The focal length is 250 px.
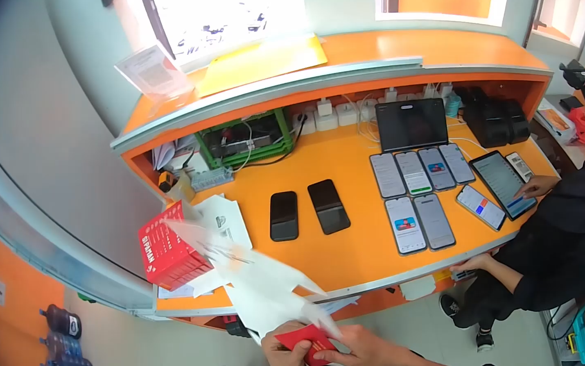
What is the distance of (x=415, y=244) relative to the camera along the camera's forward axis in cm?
56.8

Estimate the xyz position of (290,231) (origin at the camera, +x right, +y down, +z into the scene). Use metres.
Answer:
(-0.006, 0.132, 0.677)

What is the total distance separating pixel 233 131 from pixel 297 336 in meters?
0.687

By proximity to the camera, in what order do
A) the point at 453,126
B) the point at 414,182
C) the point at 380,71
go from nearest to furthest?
the point at 380,71
the point at 414,182
the point at 453,126

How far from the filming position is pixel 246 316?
419 mm

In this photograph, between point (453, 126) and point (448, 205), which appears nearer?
point (448, 205)

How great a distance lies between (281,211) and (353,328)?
1.460 feet

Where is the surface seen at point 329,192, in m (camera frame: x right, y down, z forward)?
(0.106, 0.027, 0.721)

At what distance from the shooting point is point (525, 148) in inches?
25.28

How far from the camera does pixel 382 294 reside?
1.070 metres

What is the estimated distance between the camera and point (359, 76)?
0.545 meters

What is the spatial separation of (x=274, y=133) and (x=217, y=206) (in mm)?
285

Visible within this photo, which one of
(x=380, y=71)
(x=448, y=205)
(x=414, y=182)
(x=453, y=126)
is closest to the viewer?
(x=380, y=71)

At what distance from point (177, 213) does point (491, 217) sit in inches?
34.52

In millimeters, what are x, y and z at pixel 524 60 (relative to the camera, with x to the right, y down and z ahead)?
(1024, -585, 665)

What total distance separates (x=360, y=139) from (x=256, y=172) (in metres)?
0.365

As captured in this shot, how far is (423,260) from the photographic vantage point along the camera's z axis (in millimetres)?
543

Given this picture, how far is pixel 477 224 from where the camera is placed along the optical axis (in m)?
0.544

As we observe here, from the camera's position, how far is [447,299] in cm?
110.2

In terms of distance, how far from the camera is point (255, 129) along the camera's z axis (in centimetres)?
77.9

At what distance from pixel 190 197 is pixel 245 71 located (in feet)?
1.444

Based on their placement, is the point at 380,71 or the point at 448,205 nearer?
the point at 380,71
